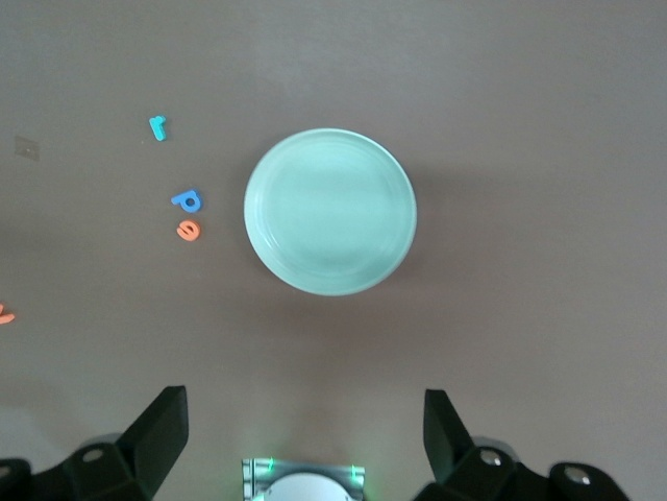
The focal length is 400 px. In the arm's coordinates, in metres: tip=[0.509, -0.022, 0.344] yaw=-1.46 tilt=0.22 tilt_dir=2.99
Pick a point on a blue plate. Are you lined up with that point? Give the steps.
Blue plate: pixel (331, 206)
Where the gripper would land: (340, 208)
Error right in the picture ≈ -0.010 m
Error up in the picture ≈ 0.003 m
Picture right, in the arm's axes = (cos(yaw), sin(yaw)) = (cos(-1.46), sin(-1.46)) = (0.111, -0.994)
Picture up, in the arm's axes = (-sin(yaw), cos(yaw)) = (0.994, 0.111)
Move = error right × picture right + error up × picture up = -0.010 × (0.111, -0.994) + 0.003 × (0.994, 0.111) = (0.002, 0.010) m
Target = tip + move = (0.509, -0.022) + (0.002, 0.010) = (0.511, -0.012) m
Length of the move = √(0.002² + 0.010²) = 0.010 m
Lined up (within 0.02 m)? 0.010 < 0.02, so yes
